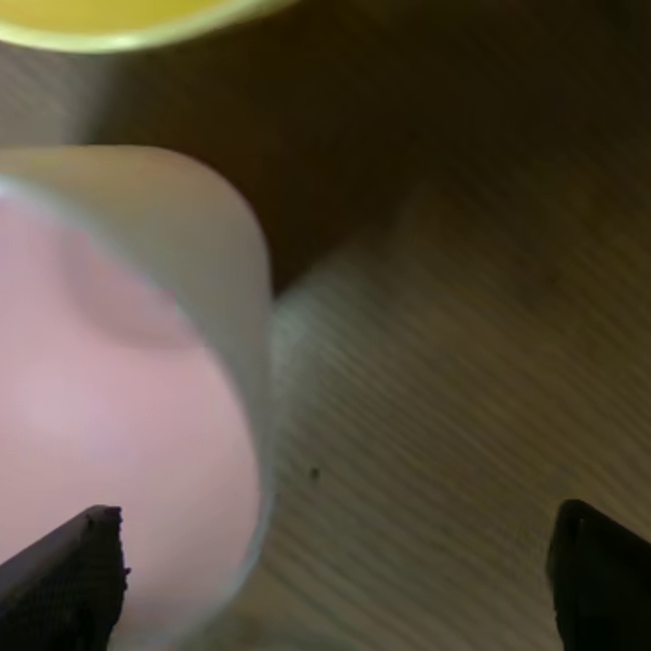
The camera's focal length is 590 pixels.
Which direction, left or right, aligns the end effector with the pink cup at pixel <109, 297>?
Left
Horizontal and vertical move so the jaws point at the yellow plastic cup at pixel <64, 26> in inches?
1.0 in left, 2.9 in up
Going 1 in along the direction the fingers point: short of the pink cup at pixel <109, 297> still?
Yep
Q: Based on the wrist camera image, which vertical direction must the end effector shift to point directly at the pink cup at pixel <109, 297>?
Up
